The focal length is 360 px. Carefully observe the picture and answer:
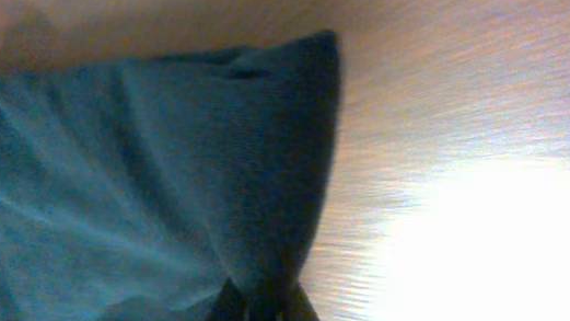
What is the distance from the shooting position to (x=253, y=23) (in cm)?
11.4

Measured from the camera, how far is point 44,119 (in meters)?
0.142

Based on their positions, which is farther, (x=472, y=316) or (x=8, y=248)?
(x=8, y=248)

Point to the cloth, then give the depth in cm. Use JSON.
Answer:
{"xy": [111, 181], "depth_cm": 14.3}

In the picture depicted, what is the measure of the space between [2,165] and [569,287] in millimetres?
228

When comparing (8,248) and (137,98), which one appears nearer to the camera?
(137,98)

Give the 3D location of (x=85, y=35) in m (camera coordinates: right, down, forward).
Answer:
(-0.076, -0.047, 0.129)

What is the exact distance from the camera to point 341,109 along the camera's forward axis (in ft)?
0.380

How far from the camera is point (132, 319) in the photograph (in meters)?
0.172

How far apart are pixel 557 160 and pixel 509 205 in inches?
0.71

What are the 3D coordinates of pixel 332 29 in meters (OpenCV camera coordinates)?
(0.014, -0.040, 0.109)

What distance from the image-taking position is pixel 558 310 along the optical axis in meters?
0.120

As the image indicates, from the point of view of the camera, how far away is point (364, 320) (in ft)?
0.455

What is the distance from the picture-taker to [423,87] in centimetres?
10.9

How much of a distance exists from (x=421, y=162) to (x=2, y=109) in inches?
6.77

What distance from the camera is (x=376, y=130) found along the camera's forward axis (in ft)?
0.380

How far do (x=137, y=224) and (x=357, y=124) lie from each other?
0.100 metres

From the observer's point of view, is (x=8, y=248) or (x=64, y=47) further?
(x=8, y=248)
